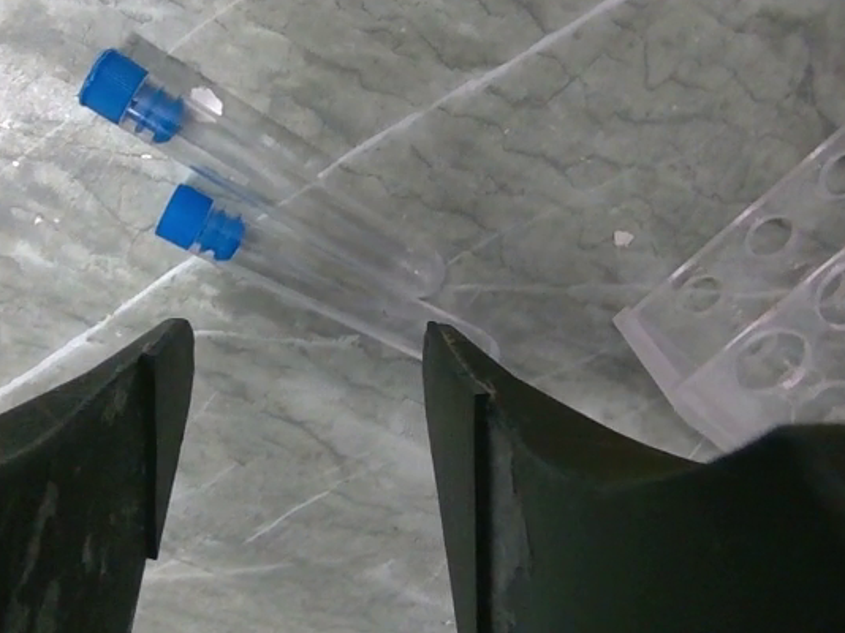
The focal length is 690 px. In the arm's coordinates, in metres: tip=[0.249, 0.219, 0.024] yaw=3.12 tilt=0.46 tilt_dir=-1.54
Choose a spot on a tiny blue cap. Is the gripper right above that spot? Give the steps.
Tiny blue cap: pixel (193, 227)
Going straight down, the gripper lands at: (311, 302)
Error right in the image: about -0.024 m
Error up in the image: about 0.022 m
Image right, in the arm's axes = (cos(yaw), sin(yaw)) = (cos(3.12), sin(3.12)) = (-1.000, 0.022)
Image up, in the arm's axes = (-sin(yaw), cos(yaw)) = (-0.022, -1.000)
Move = error right * image right + error up * image up = -0.024 * (-1.000, 0.022) + 0.022 * (-0.022, -1.000) = (0.024, -0.023) m
Goal = tip + move = (0.249, 0.219) + (0.024, -0.023) = (0.273, 0.196) m
Length of the move = sqrt(0.024^2 + (-0.023)^2) = 0.033 m
Lined up (within 0.02 m)? 0.033 >= 0.02, so no
